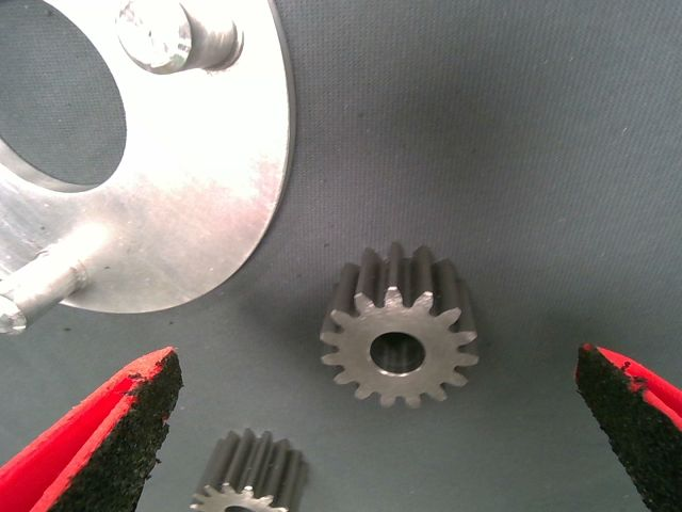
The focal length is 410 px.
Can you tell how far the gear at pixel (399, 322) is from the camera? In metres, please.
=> The depth is 0.105 metres.
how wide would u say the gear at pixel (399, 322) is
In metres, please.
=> I'd put it at 0.040 metres.
